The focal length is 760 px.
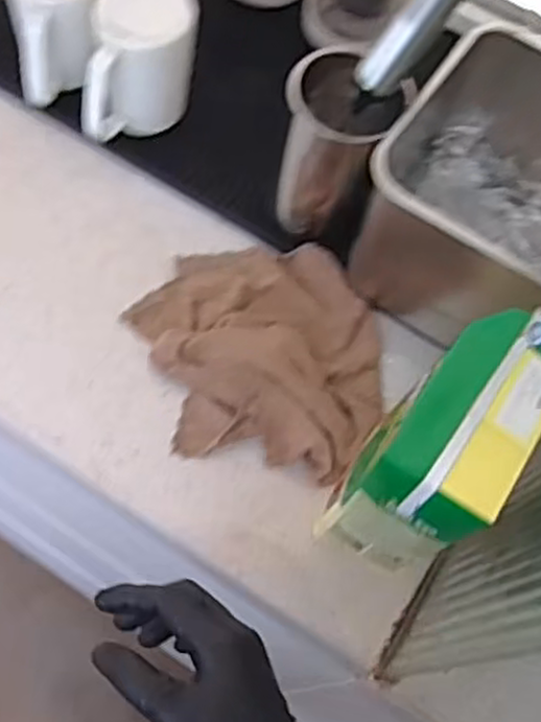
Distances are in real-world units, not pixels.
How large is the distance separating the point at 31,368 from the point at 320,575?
0.26 m

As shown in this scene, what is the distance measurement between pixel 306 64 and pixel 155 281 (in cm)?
18.5

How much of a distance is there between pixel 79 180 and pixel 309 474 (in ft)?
1.01

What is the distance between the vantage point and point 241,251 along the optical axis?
0.62 metres

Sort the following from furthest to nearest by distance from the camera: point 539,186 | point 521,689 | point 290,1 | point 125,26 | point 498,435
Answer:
point 290,1 > point 539,186 > point 125,26 > point 521,689 > point 498,435

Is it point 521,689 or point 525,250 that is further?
point 525,250

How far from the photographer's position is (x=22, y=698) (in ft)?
3.64

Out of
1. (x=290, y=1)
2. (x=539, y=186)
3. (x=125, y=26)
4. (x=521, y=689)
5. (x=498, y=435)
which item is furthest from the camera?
(x=290, y=1)

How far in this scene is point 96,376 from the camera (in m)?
0.56

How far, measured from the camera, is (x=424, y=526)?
0.42 m

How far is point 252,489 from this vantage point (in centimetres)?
53.8

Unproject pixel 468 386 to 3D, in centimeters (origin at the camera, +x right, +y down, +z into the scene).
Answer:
(10.2, 1.5, 41.6)

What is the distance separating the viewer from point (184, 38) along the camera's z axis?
0.60 meters

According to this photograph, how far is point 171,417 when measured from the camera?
0.55 meters

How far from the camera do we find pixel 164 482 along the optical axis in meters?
0.54

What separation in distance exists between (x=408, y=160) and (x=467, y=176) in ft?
0.15

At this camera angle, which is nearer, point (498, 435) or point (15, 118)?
point (498, 435)

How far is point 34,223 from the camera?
609 mm

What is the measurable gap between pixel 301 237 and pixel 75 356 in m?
0.20

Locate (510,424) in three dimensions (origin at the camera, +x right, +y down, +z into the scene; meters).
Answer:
(0.121, 0.035, 0.408)

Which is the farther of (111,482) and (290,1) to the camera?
(290,1)

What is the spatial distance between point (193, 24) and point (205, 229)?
14.8 cm

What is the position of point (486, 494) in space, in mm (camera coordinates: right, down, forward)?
(108, 70, 400)
